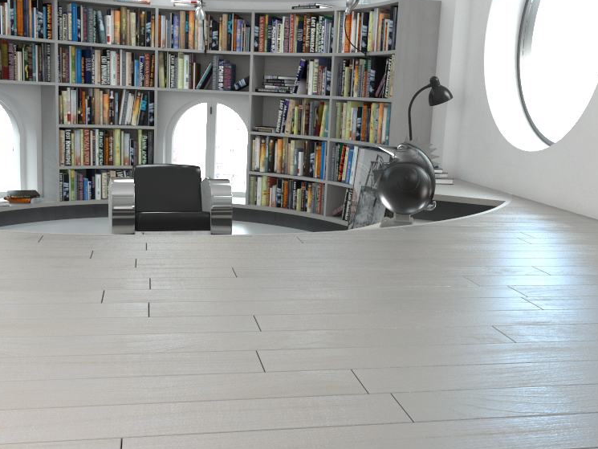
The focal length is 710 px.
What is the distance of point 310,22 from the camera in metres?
6.56

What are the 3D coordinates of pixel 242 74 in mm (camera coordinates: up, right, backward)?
(1523, -578, -7220)

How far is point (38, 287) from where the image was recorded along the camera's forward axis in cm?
206

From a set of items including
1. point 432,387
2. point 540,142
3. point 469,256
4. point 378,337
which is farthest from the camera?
point 540,142

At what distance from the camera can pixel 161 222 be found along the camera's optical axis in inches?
192

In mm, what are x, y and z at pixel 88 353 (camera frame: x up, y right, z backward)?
(-285, -464, -1571)

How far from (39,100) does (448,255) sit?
524 centimetres

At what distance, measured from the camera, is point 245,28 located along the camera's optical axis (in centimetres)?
685

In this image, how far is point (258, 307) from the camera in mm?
1972

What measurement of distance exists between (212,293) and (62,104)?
5.10 metres

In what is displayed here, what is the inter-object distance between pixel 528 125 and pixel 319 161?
2187mm

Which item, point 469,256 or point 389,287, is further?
point 469,256

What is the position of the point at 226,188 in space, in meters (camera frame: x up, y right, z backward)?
(0.25, -0.51, -5.00)

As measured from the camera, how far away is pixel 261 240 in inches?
113

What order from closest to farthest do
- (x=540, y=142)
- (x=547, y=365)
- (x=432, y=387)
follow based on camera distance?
(x=432, y=387), (x=547, y=365), (x=540, y=142)

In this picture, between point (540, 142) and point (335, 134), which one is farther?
point (335, 134)

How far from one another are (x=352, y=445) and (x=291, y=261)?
1.35 meters

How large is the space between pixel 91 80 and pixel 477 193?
398 centimetres

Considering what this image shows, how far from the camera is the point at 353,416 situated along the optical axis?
1.33 meters

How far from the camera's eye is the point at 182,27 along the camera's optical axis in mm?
6895

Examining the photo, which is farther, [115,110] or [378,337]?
[115,110]

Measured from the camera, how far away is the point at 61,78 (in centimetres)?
663

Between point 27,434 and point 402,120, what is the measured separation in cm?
482
